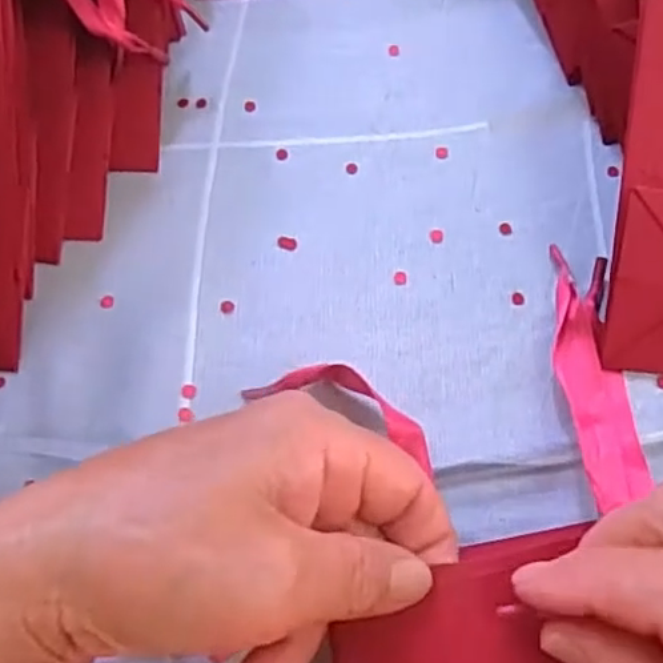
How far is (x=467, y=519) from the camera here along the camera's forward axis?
0.282 meters

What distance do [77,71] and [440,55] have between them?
0.160 m

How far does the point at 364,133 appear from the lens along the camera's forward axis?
0.347 meters

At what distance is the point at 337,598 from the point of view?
0.670 ft

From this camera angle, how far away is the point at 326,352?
12.16 inches

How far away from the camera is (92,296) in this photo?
0.322 meters

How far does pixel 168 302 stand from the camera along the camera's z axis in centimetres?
31.8

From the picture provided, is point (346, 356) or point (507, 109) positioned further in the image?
point (507, 109)

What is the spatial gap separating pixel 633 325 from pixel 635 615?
5.04 inches

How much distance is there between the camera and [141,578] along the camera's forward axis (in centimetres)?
18.7

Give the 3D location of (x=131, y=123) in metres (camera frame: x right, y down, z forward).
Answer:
(-0.085, -0.089, 0.339)

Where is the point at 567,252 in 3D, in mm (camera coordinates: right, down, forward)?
(96, -32, 315)

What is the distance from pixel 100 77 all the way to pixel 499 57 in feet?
0.586

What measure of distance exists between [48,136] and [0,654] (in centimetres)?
19.7

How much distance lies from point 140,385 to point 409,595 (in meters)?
0.133

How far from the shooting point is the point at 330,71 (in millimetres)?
362

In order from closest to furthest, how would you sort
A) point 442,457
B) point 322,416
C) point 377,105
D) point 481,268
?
point 322,416, point 442,457, point 481,268, point 377,105

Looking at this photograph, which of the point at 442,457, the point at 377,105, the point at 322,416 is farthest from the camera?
the point at 377,105

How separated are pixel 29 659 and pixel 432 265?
0.193m

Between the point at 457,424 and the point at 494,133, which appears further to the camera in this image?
the point at 494,133

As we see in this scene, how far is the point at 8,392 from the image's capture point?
310 mm

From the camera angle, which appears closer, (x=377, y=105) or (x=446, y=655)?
(x=446, y=655)

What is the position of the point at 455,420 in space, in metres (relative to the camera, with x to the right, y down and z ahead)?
(0.046, 0.032, 0.293)
